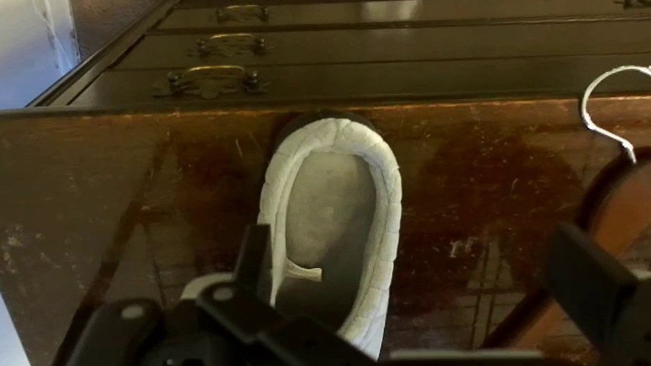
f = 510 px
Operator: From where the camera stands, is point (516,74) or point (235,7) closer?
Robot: point (516,74)
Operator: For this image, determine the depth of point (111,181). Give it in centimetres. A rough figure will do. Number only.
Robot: 35
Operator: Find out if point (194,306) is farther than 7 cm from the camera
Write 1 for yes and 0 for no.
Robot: 1
